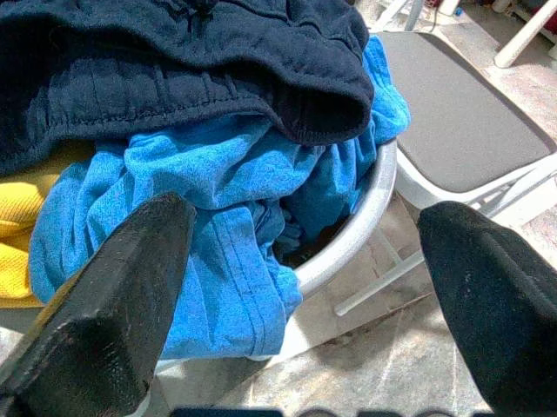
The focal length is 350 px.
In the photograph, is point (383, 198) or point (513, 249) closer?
point (513, 249)

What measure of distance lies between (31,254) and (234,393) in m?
0.661

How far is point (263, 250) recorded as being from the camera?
0.179 m

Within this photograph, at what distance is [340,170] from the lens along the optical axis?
0.215m

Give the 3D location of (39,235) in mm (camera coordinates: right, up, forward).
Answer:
(-96, -11, 136)

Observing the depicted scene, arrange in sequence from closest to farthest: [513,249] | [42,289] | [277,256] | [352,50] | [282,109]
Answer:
[513,249]
[42,289]
[282,109]
[352,50]
[277,256]

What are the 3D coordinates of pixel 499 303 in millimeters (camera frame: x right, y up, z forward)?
(42, -19, 67)

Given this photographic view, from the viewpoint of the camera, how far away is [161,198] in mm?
92

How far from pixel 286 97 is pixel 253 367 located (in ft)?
2.248

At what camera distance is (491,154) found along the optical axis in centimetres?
55.0

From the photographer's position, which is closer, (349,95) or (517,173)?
(349,95)

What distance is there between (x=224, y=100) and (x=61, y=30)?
0.069 m

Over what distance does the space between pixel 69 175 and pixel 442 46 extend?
798mm

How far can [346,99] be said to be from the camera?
173 mm

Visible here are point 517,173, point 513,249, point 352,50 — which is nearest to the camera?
point 513,249

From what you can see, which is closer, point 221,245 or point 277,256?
point 221,245

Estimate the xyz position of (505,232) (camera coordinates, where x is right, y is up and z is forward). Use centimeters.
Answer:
(4.9, -0.6, 7.6)

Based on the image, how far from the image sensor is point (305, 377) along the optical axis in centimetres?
73.4

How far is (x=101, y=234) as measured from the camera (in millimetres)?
132

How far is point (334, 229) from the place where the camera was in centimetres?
23.2

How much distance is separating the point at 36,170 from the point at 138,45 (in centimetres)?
7.1

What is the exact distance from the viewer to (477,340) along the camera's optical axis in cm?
7.5

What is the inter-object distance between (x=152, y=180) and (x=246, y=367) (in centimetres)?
68.2
